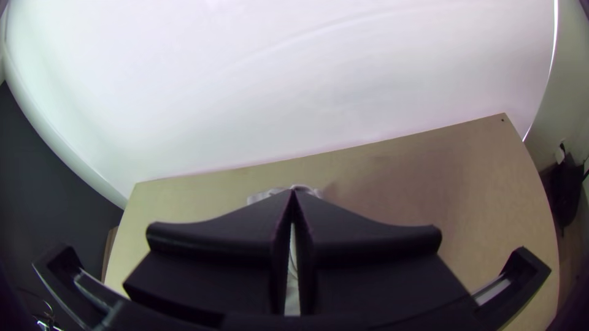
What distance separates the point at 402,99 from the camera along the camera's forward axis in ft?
1.110

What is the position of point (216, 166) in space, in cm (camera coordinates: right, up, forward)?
(-20.0, -6.9, 52.4)

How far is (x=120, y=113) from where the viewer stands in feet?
1.370

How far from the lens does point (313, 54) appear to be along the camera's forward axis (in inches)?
11.87

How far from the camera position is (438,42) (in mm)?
253

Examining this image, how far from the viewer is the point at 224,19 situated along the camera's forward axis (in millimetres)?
266

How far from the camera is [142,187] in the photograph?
2.128 ft

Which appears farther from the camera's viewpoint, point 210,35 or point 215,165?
point 215,165

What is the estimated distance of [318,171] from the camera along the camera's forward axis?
0.394 m

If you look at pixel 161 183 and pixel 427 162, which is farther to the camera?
pixel 161 183

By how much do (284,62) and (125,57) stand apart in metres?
0.332

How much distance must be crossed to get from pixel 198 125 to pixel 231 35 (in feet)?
0.736

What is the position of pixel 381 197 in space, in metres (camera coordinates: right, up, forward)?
(0.140, -0.092, 0.309)

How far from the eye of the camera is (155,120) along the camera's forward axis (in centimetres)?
42.8

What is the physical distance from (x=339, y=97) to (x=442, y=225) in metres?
0.269

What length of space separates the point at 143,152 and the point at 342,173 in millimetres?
577

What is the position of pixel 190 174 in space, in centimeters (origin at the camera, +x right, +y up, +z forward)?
(-30.1, -10.1, 56.0)

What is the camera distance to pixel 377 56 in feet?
0.950

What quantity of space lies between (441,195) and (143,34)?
572 millimetres

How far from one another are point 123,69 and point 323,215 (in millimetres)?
490

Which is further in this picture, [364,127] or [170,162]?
[170,162]

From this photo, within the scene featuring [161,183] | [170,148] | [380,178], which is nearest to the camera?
[380,178]

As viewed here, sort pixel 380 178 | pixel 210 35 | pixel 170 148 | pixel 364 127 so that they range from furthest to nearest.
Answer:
1. pixel 170 148
2. pixel 364 127
3. pixel 380 178
4. pixel 210 35
